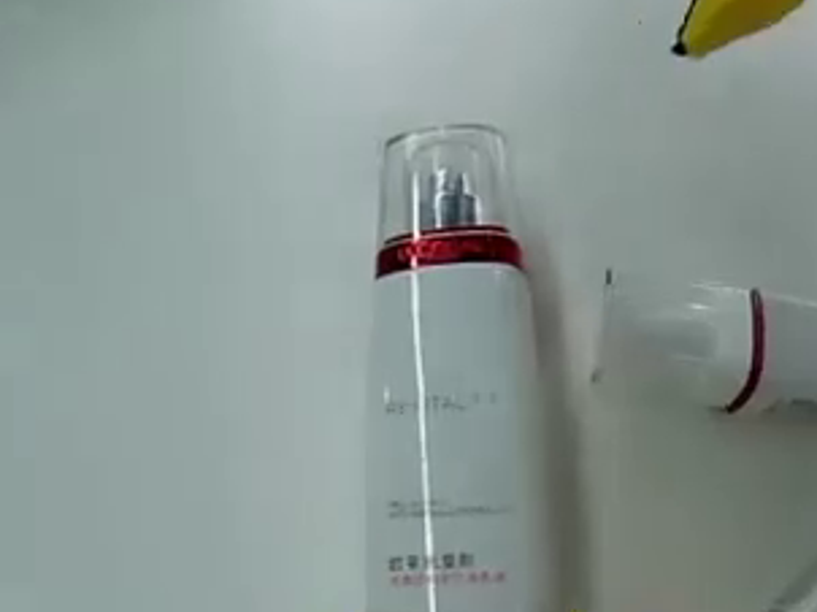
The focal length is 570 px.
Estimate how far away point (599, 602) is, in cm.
13.5
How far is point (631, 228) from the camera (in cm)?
17.6
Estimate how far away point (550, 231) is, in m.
0.179
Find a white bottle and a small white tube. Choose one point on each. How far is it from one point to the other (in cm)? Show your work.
White bottle: pixel (458, 551), depth: about 10.6 cm
Small white tube: pixel (723, 347), depth: about 13.0 cm
Gap in the image plane: about 7.7 cm
Depth gap = 13.0 - 10.6 = 2.4 cm
Distance = sqrt(gap in the image plane^2 + depth gap^2) = sqrt(7.7^2 + 2.4^2) = 8.1 cm
